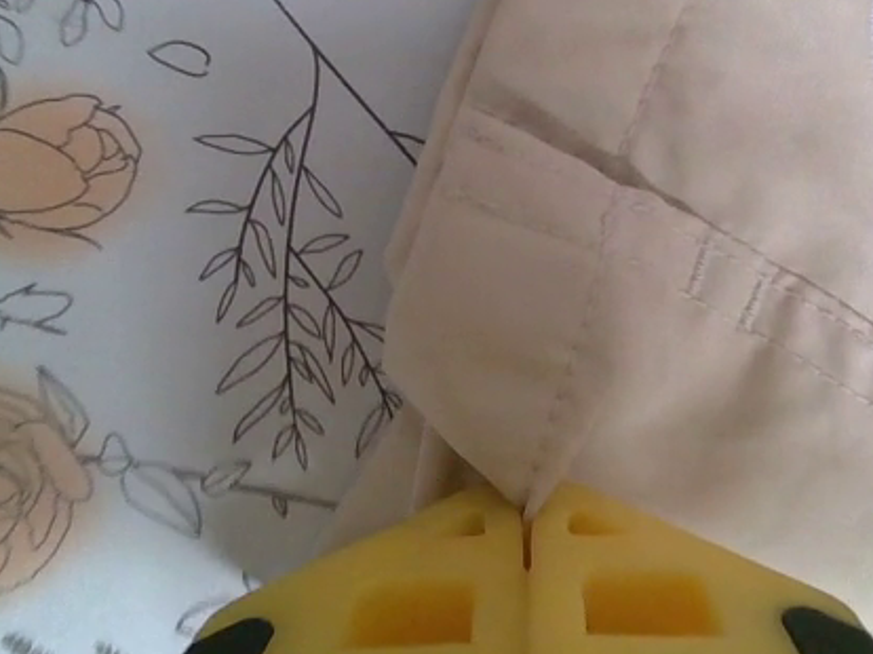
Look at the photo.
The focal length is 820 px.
Suppose you drive the end effector forward by 6.8 centimetres. Would you still come up short of the beige garment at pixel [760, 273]?
Nope
How far does the beige garment sit to either side of the jaws? Use a full sentence.
The lateral offset of the beige garment from the gripper fingertips is 3.4 centimetres right.
What's the end-effector-frame vertical offset between the gripper's line and the beige garment? Use a full sentence.
The gripper's vertical error to the beige garment, expressed in its own frame, is 1.3 centimetres up.
